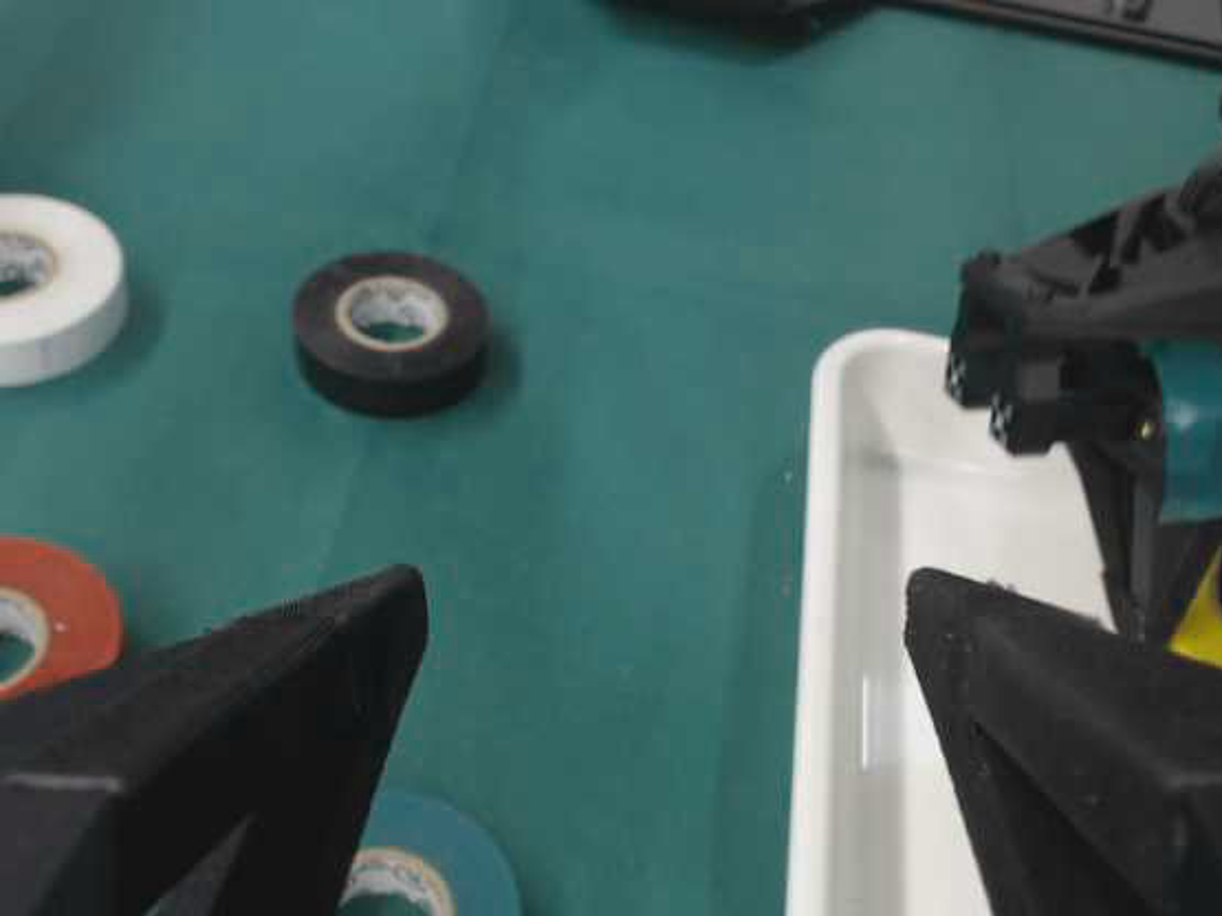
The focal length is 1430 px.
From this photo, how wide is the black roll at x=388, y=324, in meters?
0.063 meters
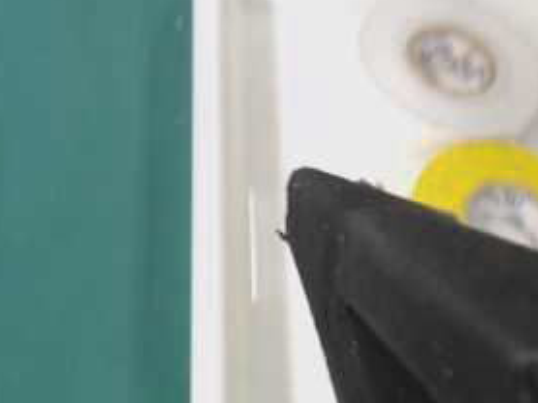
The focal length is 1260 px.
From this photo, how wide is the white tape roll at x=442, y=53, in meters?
0.079 meters
